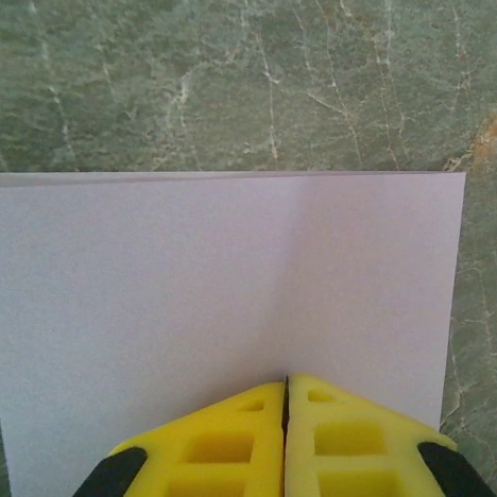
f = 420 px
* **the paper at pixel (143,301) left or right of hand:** Left.
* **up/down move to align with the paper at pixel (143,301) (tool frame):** Up by 31 mm.
